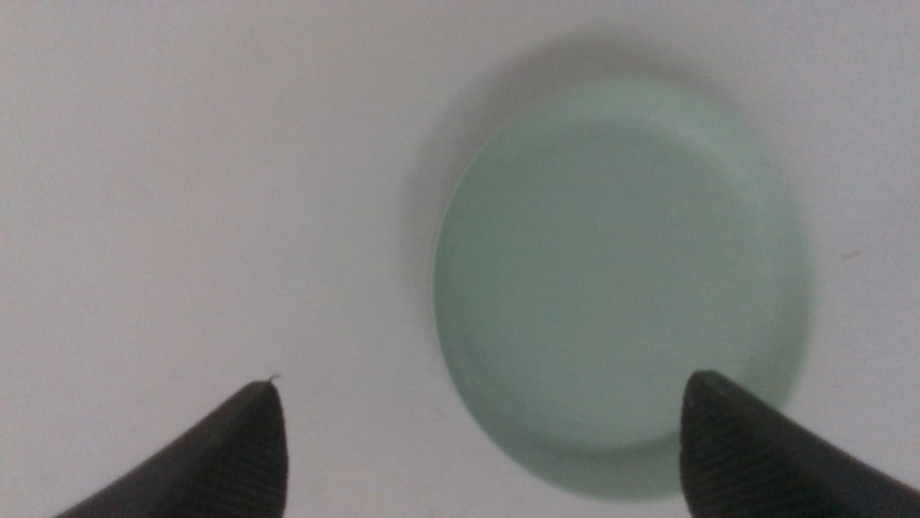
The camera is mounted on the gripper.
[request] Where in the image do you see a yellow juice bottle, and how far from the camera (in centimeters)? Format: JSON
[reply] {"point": null, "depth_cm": null}
[request] how much further does the gripper need to advance to be level with the green bowl @ (618,288)
I need it in centimeters. Format: JSON
[reply] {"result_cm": 18.7}
